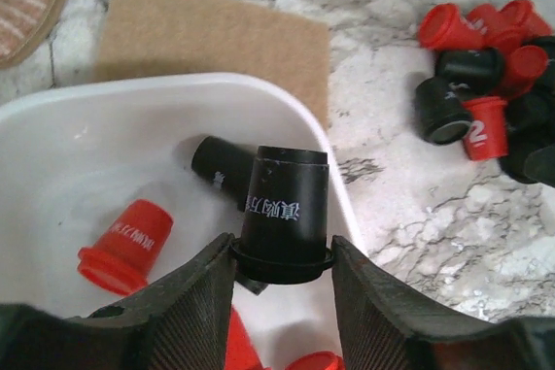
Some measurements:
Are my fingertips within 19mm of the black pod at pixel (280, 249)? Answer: no
